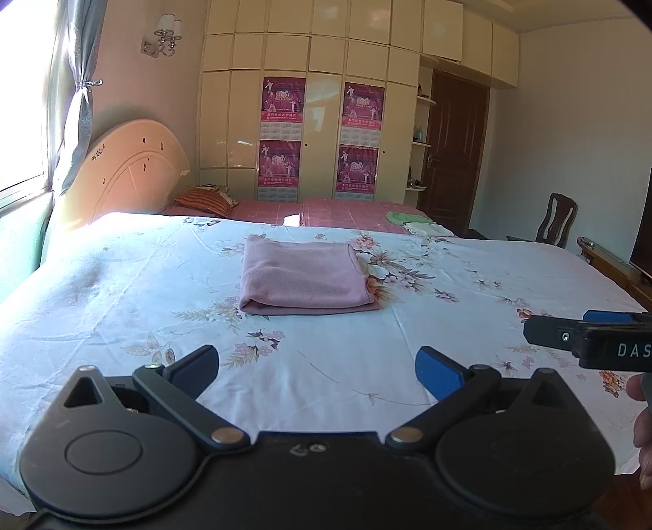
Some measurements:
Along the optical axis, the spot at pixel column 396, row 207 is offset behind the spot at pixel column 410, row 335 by 1.87 m.
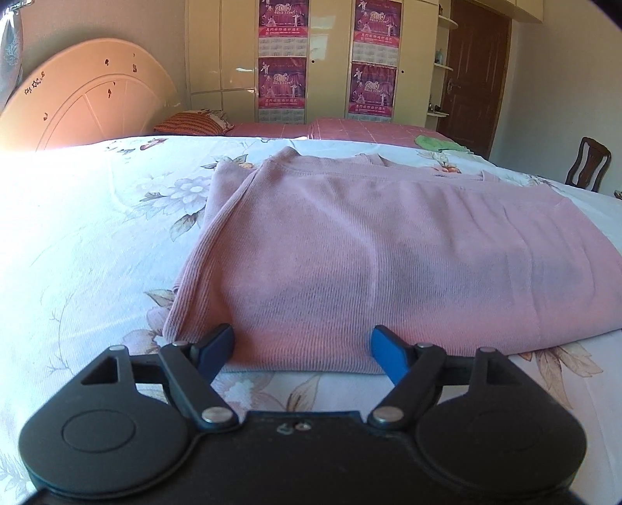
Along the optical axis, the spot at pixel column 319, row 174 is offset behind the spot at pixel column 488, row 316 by 0.14 m.
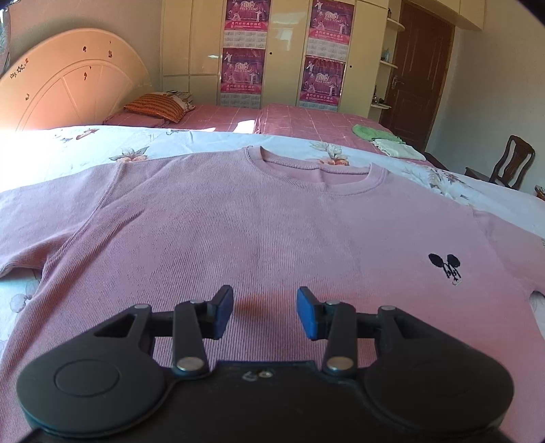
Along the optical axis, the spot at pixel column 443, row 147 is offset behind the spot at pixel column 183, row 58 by 0.77 m.
